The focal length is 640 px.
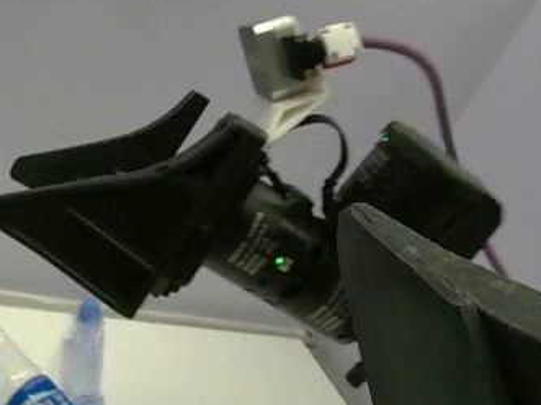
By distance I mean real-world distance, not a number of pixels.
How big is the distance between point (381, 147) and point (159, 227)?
0.124 meters

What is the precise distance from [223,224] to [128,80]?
0.555m

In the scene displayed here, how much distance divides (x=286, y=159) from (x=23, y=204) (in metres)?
0.756

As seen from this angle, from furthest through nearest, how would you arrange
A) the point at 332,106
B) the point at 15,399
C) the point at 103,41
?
1. the point at 332,106
2. the point at 103,41
3. the point at 15,399

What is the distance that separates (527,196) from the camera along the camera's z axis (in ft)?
3.345

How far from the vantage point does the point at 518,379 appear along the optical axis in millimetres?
77

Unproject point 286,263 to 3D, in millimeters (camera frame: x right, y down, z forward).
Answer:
(7, 31, 335)

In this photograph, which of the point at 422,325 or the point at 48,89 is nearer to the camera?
the point at 422,325

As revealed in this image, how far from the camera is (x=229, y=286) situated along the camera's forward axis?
3.665ft

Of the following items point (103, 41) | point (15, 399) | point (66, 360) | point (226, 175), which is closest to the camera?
point (226, 175)

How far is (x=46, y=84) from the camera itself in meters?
0.759

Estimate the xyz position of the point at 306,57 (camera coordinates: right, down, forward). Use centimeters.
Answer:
(1.8, -7.3, 32.3)

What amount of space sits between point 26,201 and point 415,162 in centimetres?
18.6

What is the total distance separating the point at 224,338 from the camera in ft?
3.638

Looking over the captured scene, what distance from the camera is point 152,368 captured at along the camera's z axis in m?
0.938

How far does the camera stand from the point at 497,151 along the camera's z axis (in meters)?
1.069

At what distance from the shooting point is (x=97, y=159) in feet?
1.184

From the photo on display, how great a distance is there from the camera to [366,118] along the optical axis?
40.72 inches

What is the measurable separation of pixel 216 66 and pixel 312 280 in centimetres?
57.1

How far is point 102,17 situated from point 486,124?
66.1 cm

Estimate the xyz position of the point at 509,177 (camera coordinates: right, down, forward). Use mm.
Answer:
(367, -42, 1048)

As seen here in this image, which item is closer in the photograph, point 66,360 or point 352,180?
point 352,180

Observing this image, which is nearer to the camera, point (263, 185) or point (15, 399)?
point (263, 185)
